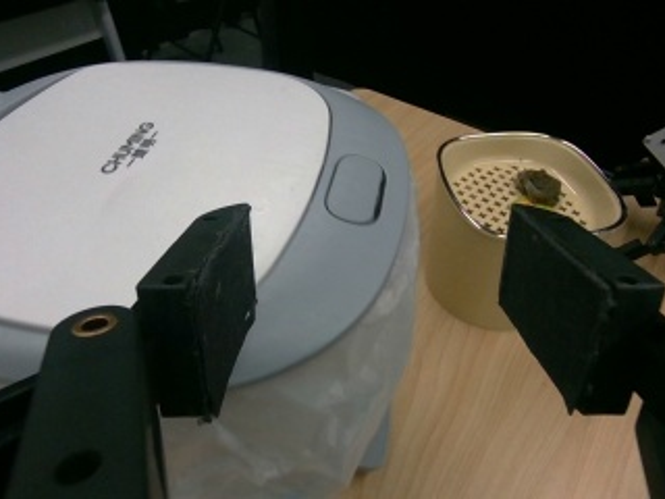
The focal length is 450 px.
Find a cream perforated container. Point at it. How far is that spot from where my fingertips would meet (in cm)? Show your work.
Where the fingertips would meet: at (390, 275), depth: about 11.2 cm
Cream perforated container: at (483, 159), depth: about 43.5 cm
Forward = object depth - fingertip depth = 43.5 - 11.2 = 32.3 cm
Right of the fingertips: about 12.1 cm
Down from the fingertips: about -9.3 cm
Straight-line distance = sqrt(forward^2 + right^2 + down^2) = sqrt(32.3^2 + 12.1^2 + (-9.3)^2) = 35.7 cm
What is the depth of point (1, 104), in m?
0.191
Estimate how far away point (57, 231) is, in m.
0.154
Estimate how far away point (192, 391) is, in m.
0.078
